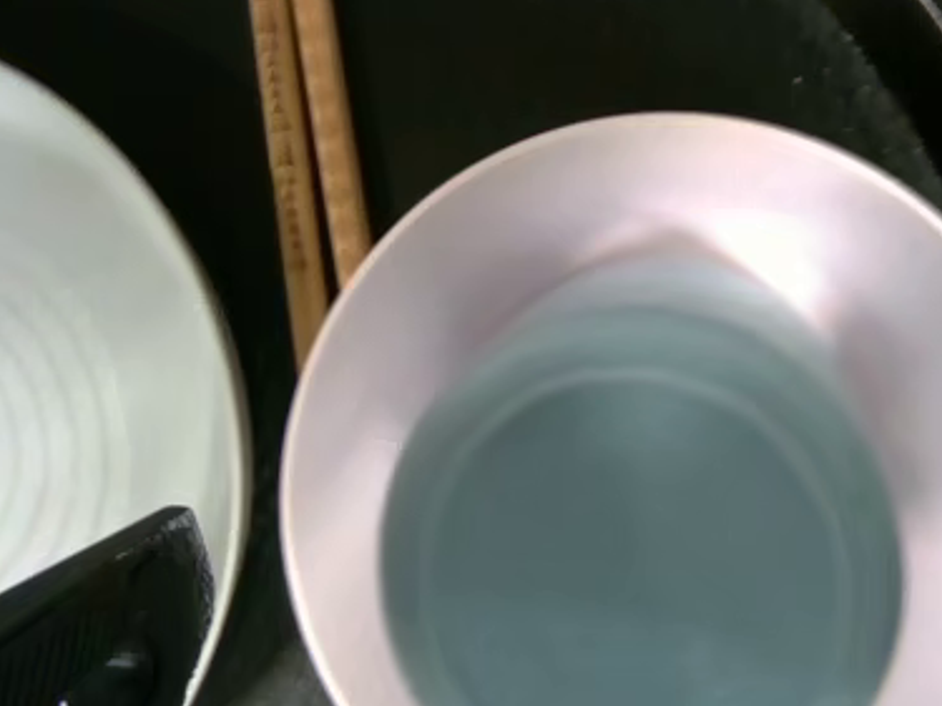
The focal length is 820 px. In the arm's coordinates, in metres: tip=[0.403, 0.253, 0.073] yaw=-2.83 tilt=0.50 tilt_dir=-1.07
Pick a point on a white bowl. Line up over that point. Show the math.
White bowl: pixel (18, 408)
Where the gripper would land: (586, 555)
Gap right in the picture ≈ -0.141 m
Gap up in the picture ≈ 0.006 m
Picture right, in the arm's axes = (cos(yaw), sin(yaw)) = (cos(-2.83), sin(-2.83)) = (-0.952, -0.307)
Picture up, in the arm's axes = (-sin(yaw), cos(yaw)) = (0.307, -0.952)
Move = gap right · picture right + gap up · picture up = -0.141 · (-0.952, -0.307) + 0.006 · (0.307, -0.952) = (0.136, 0.038) m
New position = tip + move = (0.403, 0.253) + (0.136, 0.038) = (0.539, 0.291) m
Distance to move = √(0.136² + 0.038²) = 0.141 m
Lined up already (within 0.02 m)? 0.141 ≥ 0.02, so no
